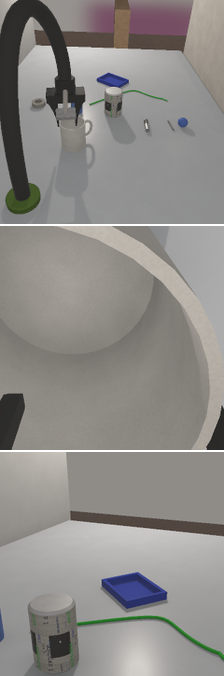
**Question:** What's the distance from my viewpoint to the point at <84, 239>? A rough figure will do.
**Answer:** 149 mm

**Question:** Tell me if the point at <159, 386> is farther away than the mug @ <35, 339>. Write 1 for yes and 0 for no.
**Answer:** 0

**Question:** Which of the point at <123, 355> and the point at <18, 447> is at the greater distance from the camera?
**Answer:** the point at <123, 355>

